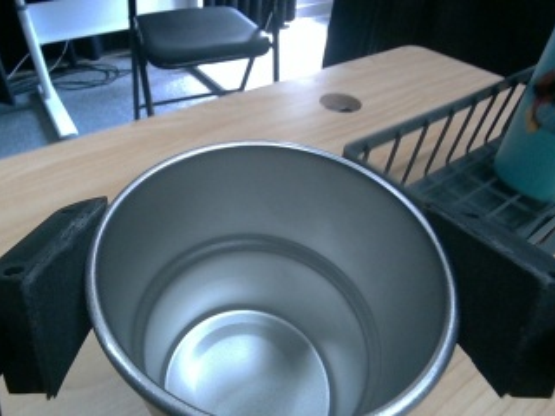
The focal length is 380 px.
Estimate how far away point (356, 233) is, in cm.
10.4
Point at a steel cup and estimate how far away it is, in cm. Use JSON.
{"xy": [267, 286], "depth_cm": 12.9}
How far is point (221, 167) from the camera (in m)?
0.106
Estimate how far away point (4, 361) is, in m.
0.067
